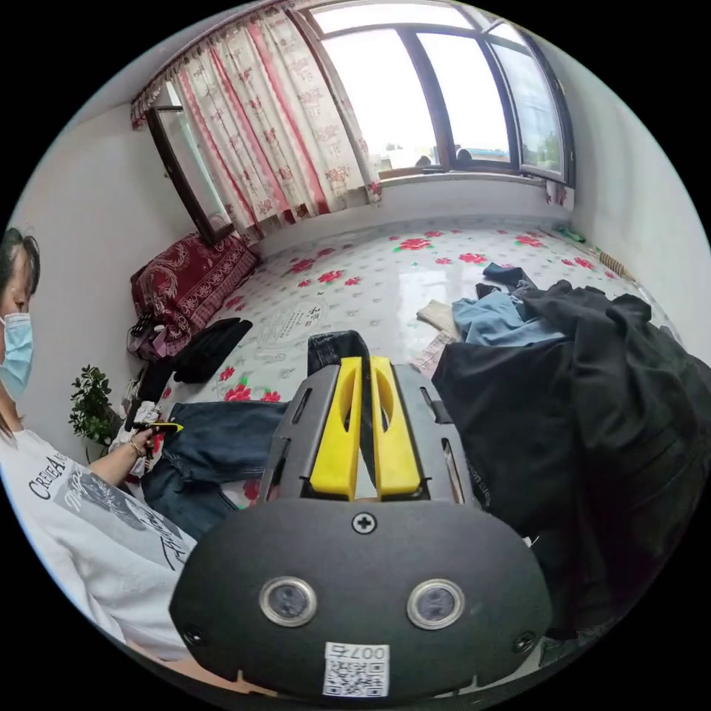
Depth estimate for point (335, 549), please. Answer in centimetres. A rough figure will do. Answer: about 4 cm
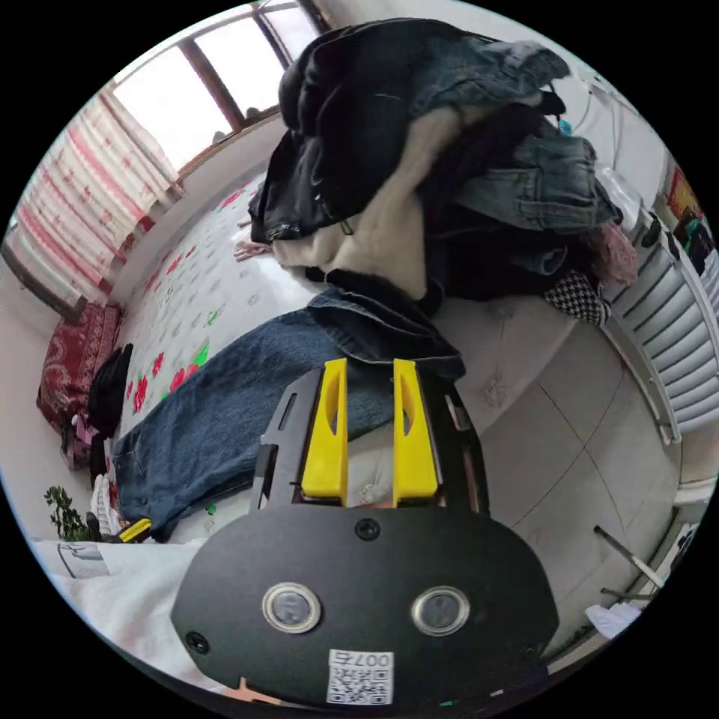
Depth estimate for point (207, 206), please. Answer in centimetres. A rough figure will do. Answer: about 122 cm
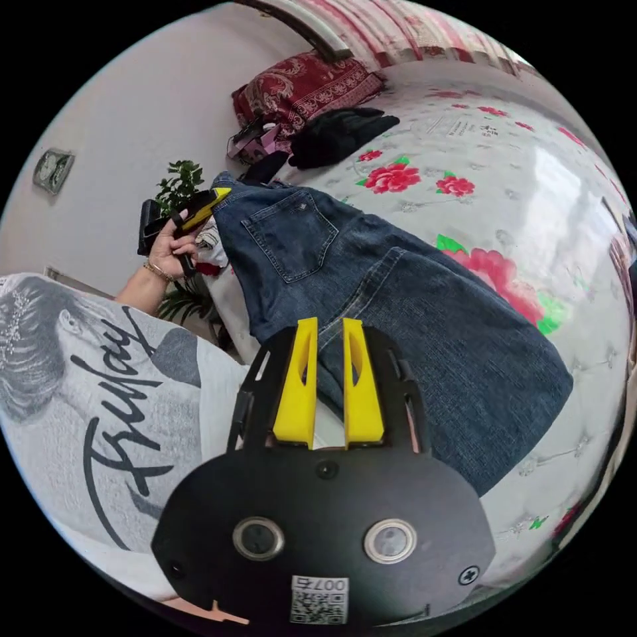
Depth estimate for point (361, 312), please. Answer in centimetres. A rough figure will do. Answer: about 31 cm
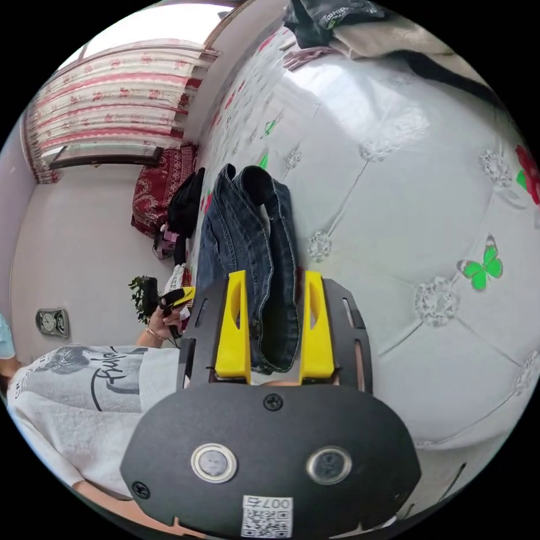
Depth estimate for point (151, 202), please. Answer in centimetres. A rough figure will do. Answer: about 135 cm
